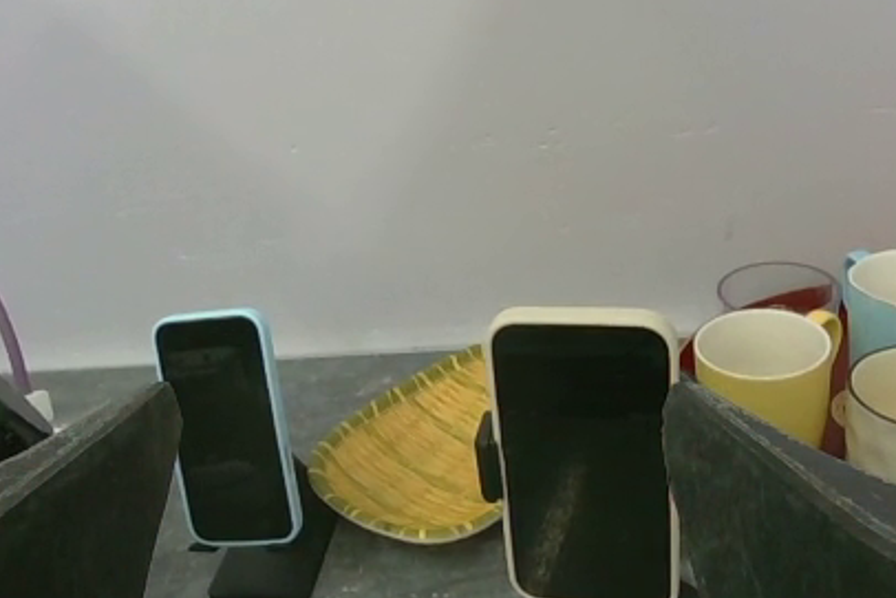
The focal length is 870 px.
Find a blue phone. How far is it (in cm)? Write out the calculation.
Pixel: (239, 486)
Opposite edges: (208, 312), (249, 546)
Apparent size = √((249 - 208)² + (546 - 312)²) = 238 px
Actual size ≈ 15.3 cm
Distance = focal length · actual size / apparent size = 870 · 15.3 / 238 = 55.9 cm
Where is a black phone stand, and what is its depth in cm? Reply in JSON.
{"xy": [252, 574], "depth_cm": 57.3}
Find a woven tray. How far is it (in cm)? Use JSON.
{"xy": [396, 468], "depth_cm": 64.5}
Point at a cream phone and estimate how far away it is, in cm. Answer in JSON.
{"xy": [581, 376], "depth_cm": 33.9}
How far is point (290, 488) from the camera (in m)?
0.532
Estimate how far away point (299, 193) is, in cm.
79.6
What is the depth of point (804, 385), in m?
0.507
